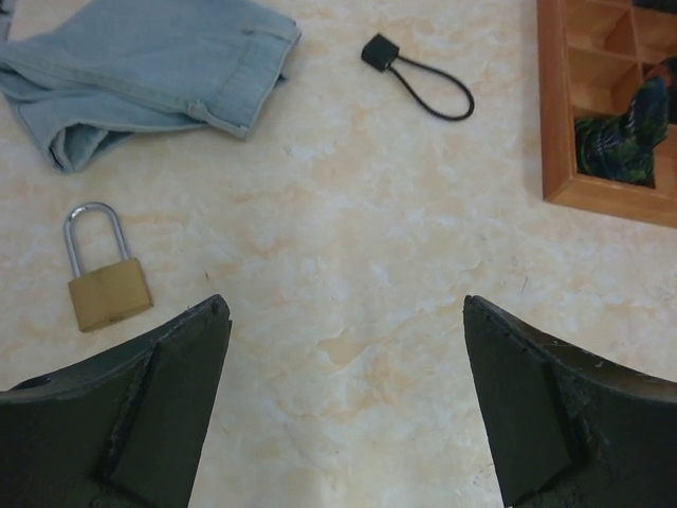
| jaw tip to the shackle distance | 12.2 inches |
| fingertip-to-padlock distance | 10.7 inches |
